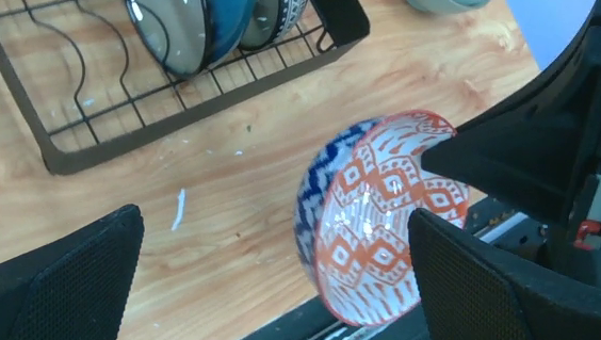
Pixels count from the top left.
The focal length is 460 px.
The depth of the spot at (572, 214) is 22 centimeters.
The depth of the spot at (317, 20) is 48 centimeters.
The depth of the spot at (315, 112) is 44 centimeters.
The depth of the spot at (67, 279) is 10 centimeters.
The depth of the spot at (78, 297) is 10 centimeters.
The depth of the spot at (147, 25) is 35 centimeters.
